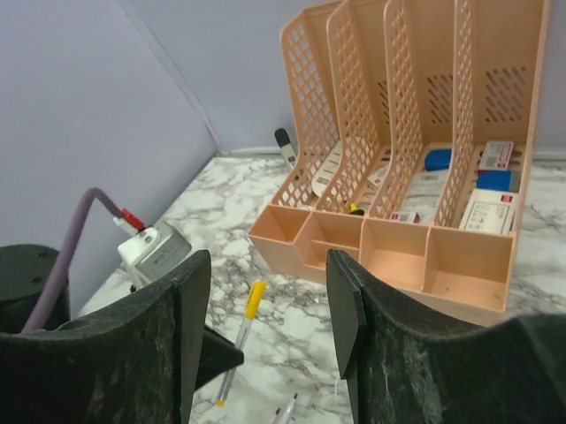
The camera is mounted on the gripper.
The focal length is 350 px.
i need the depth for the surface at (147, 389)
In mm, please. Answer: 77 millimetres or so.
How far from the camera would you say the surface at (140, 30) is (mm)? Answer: Its depth is about 738 millimetres.
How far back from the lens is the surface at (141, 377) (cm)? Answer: Estimated at 7.3 centimetres.
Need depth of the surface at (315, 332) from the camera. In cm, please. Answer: Close to 45.7 centimetres.
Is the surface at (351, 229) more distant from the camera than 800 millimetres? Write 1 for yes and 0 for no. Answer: 0
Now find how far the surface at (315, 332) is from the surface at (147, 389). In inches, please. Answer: I'd say 15.9 inches.
